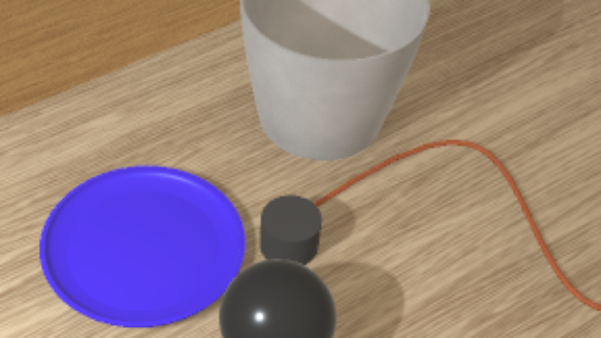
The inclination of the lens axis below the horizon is 47°.
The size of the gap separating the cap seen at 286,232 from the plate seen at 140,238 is 0.01 m.
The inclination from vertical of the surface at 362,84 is 7°.
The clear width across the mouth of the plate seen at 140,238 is 0.14 m.
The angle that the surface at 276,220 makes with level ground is 1°.
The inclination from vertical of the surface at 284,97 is 9°.
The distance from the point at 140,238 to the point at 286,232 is 0.11 m.
